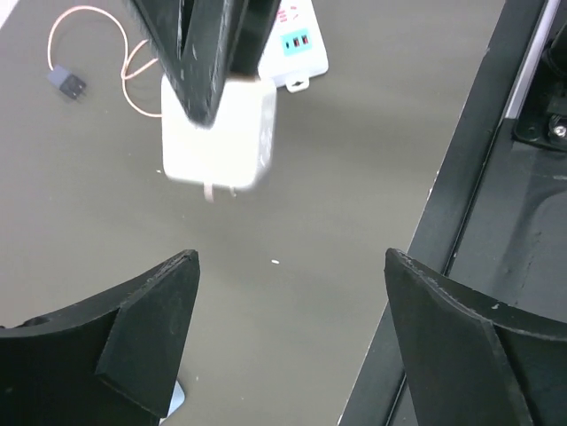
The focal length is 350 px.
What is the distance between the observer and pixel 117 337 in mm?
81

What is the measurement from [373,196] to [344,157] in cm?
5.4

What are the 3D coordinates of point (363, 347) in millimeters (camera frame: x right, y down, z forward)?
(71, 126, 324)

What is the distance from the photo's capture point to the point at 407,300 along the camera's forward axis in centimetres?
11.9

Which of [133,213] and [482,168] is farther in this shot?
[133,213]

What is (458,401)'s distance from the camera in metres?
0.082

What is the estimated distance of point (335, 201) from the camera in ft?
1.197

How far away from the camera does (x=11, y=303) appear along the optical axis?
1.373ft

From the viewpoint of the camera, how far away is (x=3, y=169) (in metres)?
0.476

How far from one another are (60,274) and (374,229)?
14.64 inches

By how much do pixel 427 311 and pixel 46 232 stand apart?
18.93 inches

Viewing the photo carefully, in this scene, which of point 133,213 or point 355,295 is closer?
point 355,295

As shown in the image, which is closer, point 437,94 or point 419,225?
point 419,225

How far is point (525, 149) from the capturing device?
33.3 cm

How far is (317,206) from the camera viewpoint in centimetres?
36.7

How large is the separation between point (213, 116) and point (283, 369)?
0.839 feet

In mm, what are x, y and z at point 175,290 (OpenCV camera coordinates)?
(-39, 27, 120)

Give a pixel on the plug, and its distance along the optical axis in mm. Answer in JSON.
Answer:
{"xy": [66, 82], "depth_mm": 461}
